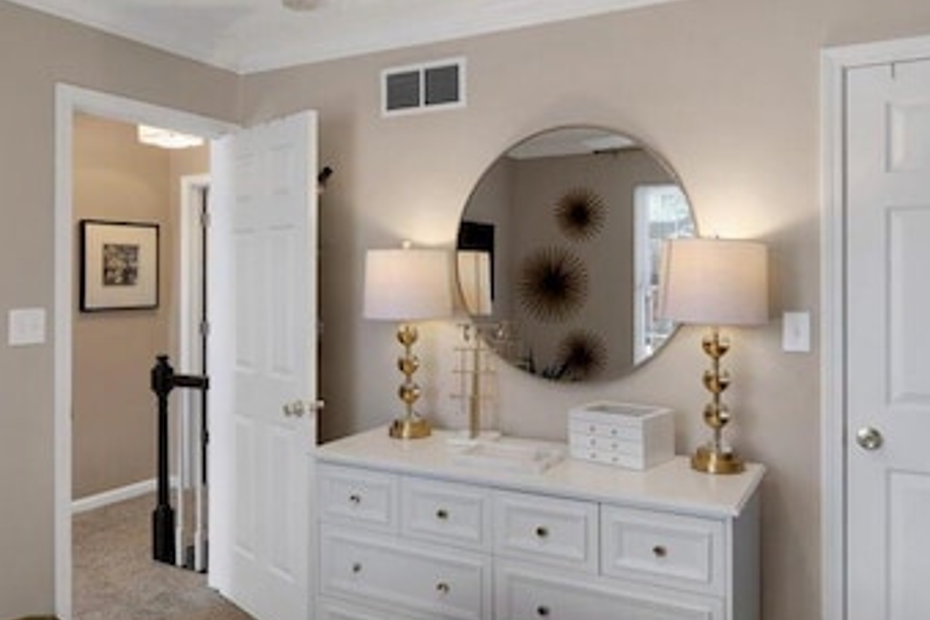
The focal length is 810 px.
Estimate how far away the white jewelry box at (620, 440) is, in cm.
263.9
